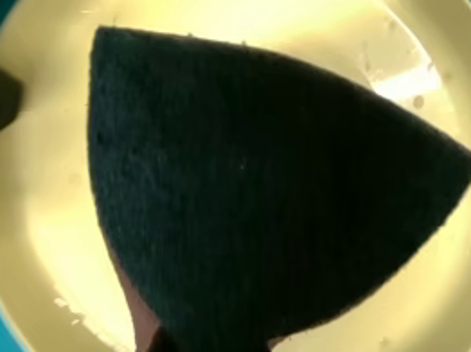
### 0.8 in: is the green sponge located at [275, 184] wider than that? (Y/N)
Y.

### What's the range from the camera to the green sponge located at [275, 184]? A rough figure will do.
8 cm.

